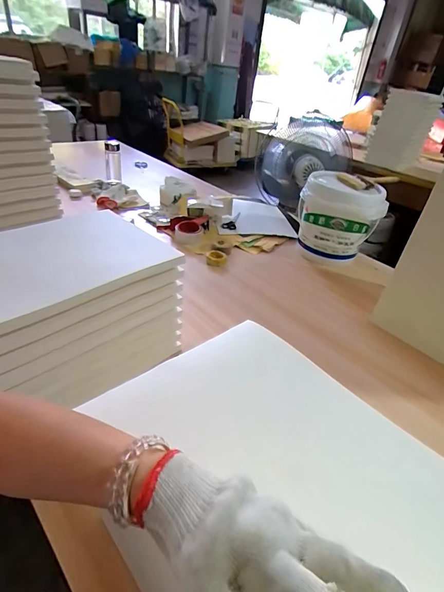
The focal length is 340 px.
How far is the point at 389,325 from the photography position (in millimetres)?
850

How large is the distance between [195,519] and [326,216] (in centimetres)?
97.6

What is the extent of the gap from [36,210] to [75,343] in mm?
633

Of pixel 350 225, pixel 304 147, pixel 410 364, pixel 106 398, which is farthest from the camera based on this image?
pixel 304 147

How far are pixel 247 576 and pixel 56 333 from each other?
42.0 centimetres

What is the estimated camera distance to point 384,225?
7.800 ft

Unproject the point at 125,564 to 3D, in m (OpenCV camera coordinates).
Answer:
(-0.131, 0.362, 0.457)

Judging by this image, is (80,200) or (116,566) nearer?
(116,566)

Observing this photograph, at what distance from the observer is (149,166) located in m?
1.83

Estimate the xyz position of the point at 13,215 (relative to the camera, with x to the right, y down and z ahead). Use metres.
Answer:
(-0.592, -0.228, 0.959)

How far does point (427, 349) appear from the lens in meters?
0.80

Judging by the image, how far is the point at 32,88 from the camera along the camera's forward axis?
0.87m

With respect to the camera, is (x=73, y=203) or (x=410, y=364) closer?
(x=410, y=364)

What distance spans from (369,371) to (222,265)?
506 mm

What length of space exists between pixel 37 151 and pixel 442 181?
99.9cm

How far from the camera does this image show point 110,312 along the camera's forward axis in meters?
0.57

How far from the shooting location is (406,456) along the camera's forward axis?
0.33m

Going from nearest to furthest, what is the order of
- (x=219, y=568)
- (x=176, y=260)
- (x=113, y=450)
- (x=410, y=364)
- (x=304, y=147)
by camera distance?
1. (x=219, y=568)
2. (x=113, y=450)
3. (x=176, y=260)
4. (x=410, y=364)
5. (x=304, y=147)

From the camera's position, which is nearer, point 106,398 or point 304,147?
point 106,398

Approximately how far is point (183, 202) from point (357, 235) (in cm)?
67.2

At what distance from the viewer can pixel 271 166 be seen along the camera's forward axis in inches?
90.64

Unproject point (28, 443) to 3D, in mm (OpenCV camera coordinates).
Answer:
(-156, 119, 272)

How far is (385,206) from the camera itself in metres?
1.02
